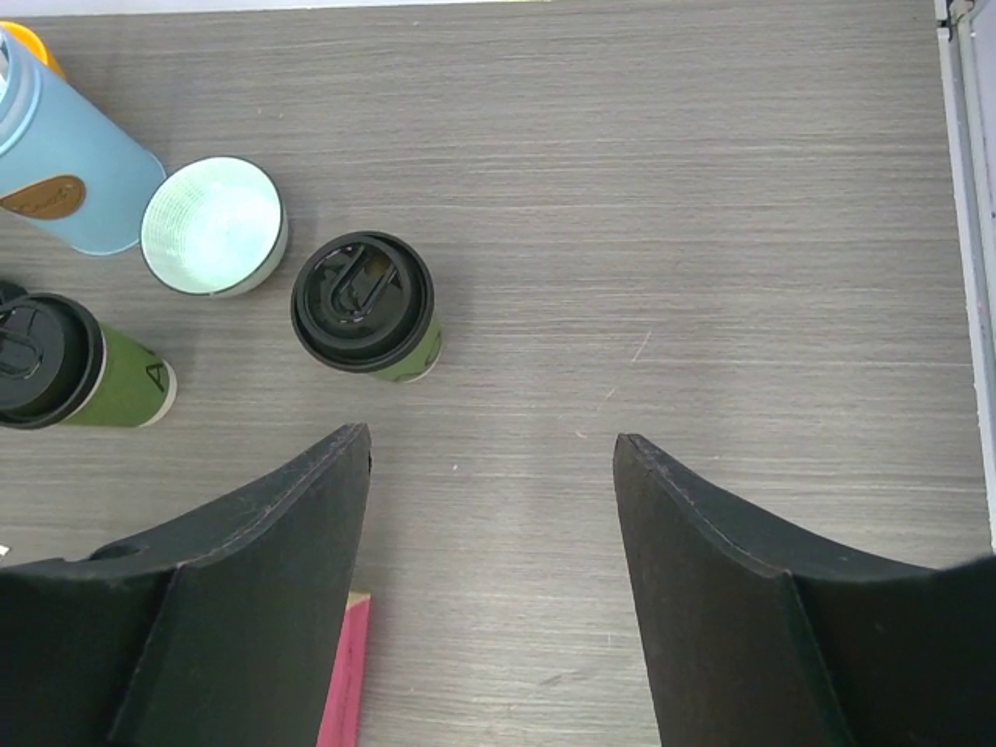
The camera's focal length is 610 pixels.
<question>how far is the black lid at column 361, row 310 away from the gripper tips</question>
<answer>23.1 cm, roughly.</answer>
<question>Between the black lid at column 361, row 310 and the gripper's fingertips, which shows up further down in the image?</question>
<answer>In the image, the gripper's fingertips appear further down.</answer>
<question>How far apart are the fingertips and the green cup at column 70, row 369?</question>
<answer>34.8 cm, roughly.</answer>
